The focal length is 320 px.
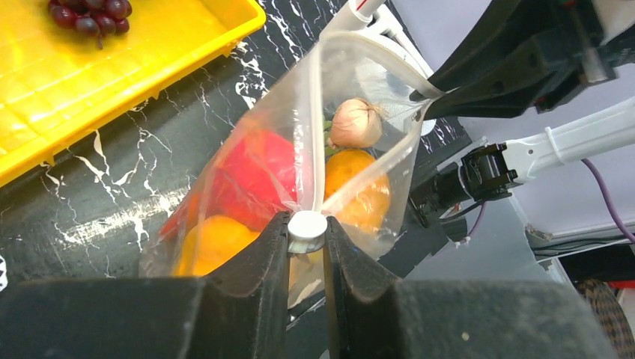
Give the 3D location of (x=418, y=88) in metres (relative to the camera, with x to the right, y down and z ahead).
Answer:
(0.082, -0.072, 0.246)

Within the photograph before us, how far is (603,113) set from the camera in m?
0.42

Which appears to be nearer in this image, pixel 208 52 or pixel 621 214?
pixel 208 52

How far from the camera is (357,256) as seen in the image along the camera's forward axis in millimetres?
94

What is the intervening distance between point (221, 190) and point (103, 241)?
0.17 m

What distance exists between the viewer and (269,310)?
0.213ft

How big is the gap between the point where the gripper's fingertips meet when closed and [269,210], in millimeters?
46

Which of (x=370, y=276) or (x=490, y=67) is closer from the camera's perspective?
(x=370, y=276)

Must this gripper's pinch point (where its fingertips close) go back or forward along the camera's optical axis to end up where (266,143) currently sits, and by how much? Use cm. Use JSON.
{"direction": "forward", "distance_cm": 4.0}

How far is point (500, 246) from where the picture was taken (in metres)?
0.69

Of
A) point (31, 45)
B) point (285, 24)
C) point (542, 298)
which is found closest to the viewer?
point (542, 298)

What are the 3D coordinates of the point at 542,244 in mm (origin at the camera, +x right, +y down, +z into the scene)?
(552, 149, 766)

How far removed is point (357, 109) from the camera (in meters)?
0.27

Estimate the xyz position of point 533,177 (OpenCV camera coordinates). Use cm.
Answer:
(34.0, -0.8, 49.1)

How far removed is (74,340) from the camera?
0.098 feet

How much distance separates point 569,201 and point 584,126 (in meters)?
0.39

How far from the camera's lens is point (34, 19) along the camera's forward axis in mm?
331

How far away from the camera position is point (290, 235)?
0.12 m

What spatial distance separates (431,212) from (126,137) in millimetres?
492

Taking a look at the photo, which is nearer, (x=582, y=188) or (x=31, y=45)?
(x=31, y=45)

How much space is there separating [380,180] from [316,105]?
9.7 centimetres

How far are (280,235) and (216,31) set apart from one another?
1.428 feet

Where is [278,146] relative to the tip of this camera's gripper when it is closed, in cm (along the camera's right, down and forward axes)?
(-1.6, -3.8, 3.3)

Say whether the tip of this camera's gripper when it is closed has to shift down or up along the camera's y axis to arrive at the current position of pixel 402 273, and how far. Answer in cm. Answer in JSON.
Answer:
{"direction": "down", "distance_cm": 12.4}

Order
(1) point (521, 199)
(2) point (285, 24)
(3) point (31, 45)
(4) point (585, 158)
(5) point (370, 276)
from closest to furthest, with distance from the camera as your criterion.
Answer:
(5) point (370, 276)
(3) point (31, 45)
(4) point (585, 158)
(2) point (285, 24)
(1) point (521, 199)

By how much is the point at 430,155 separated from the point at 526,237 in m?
0.35

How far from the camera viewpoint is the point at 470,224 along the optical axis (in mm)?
657
